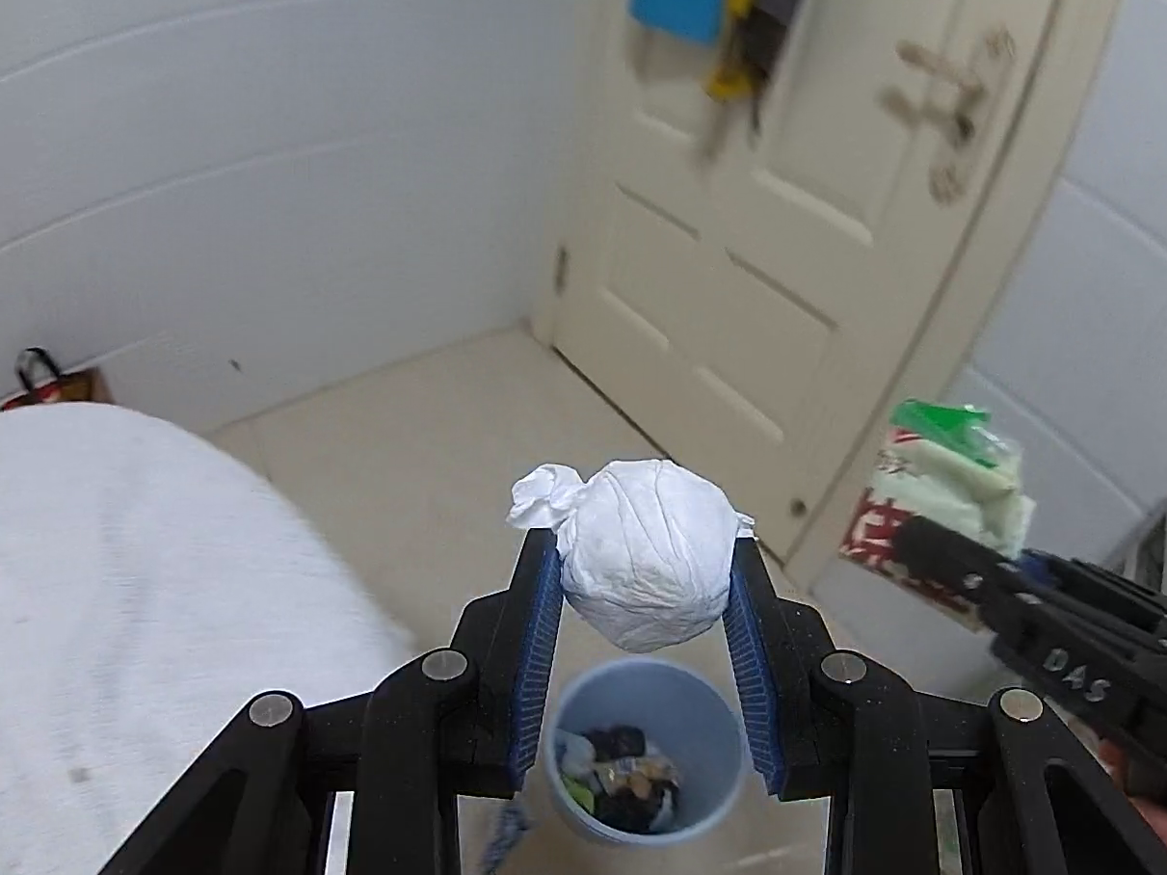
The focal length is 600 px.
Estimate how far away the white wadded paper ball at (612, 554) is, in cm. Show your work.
Real size ≈ 3.5 cm
Endpoints: (569, 601), (691, 472)
Size in pixels = √((691 - 569)² + (601 - 472)²) = 178 px
Depth = focal length · real size / size in pixels = 600 · 3.5 / 178 = 11.8 cm
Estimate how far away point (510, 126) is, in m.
1.004
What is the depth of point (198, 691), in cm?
17.2
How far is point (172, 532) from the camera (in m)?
0.226
